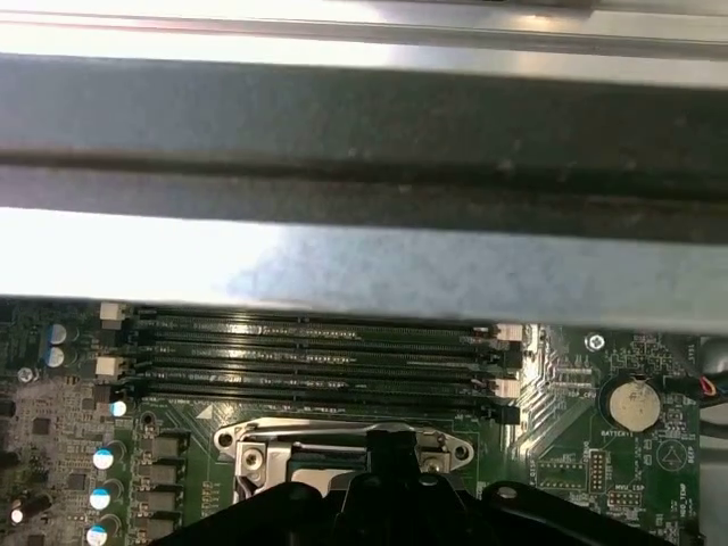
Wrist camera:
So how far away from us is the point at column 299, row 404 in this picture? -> 0.18 m.
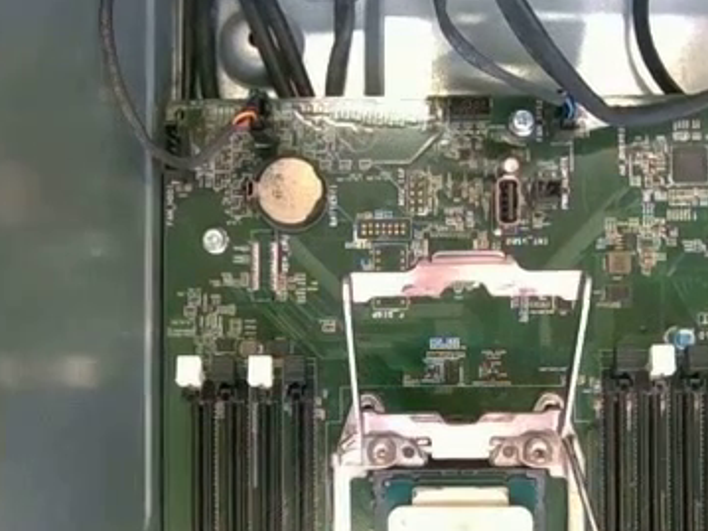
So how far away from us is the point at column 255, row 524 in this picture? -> 0.23 m.
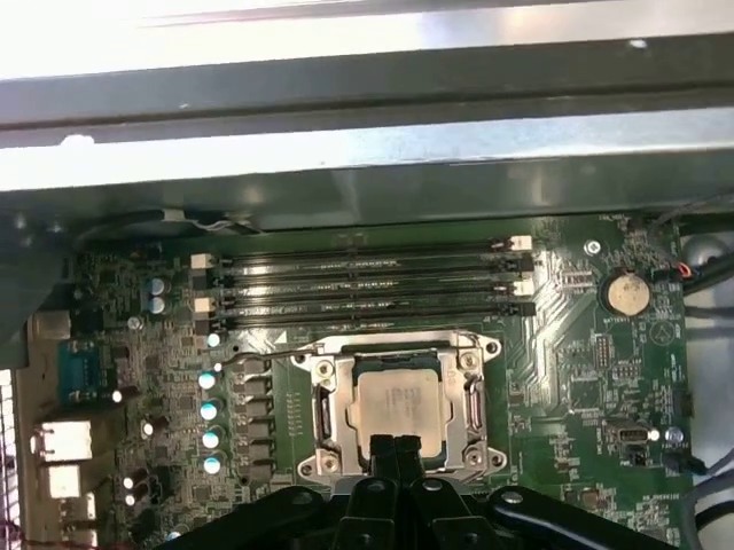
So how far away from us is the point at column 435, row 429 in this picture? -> 0.22 m.
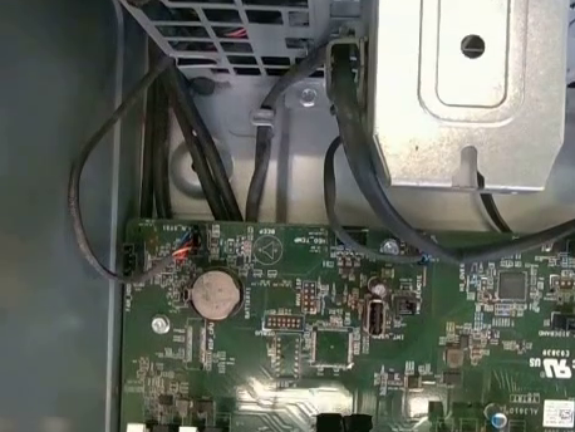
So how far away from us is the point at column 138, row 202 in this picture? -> 0.22 m.
